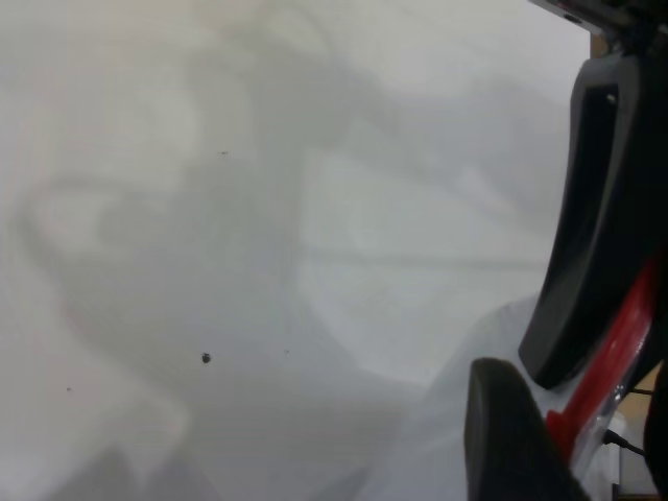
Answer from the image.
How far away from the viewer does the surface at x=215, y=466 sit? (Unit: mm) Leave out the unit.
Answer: 276
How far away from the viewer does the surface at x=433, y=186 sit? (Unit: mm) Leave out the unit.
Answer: 417
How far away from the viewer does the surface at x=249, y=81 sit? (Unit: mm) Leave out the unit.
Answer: 366
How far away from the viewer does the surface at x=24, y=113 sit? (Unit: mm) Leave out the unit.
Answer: 287
